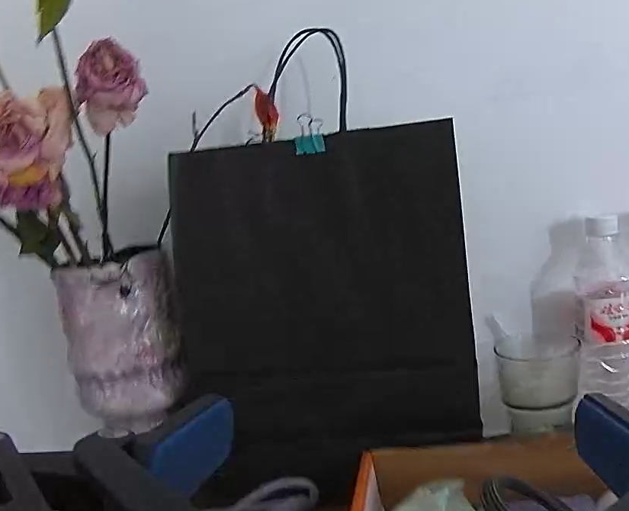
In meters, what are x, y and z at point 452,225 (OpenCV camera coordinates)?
(0.106, -0.023, 0.430)

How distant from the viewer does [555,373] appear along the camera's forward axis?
47.6 cm

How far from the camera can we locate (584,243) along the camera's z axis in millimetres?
505

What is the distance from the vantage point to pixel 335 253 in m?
0.458

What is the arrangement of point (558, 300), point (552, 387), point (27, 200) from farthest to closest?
point (558, 300) > point (552, 387) > point (27, 200)

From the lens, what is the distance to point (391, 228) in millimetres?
444

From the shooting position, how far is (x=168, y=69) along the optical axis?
56.6cm

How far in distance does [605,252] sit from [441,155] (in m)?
0.204

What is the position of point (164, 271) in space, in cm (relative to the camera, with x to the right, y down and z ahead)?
(-14.3, 1.5, 52.9)

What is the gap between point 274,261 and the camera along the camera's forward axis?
46.8cm

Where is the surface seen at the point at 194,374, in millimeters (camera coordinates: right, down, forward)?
(-108, 104, 489)

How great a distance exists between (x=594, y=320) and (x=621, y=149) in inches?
6.90

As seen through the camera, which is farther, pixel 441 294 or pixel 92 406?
pixel 92 406

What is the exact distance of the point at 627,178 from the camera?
1.650ft

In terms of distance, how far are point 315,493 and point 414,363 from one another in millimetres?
141

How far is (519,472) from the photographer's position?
0.400 meters

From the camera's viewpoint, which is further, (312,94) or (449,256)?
(312,94)

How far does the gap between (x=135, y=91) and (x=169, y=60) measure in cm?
16.5

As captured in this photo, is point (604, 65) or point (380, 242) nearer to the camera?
point (380, 242)

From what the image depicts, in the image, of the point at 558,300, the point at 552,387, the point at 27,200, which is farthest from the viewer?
the point at 558,300

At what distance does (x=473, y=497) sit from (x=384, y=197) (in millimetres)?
249

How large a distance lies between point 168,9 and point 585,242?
0.493 metres

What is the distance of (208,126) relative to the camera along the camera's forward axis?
21.00 inches
